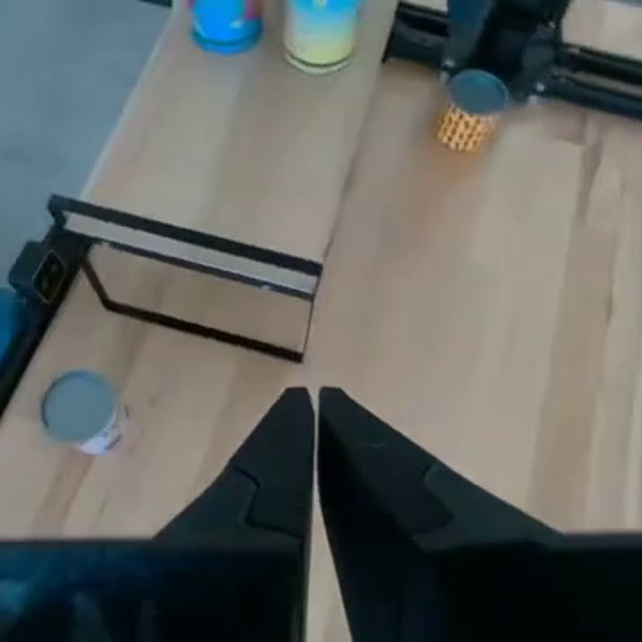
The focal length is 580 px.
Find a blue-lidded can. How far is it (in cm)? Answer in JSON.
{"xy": [216, 32], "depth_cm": 49.8}
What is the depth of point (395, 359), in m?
0.562
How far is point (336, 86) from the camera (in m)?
0.503
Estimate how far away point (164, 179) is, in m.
0.465
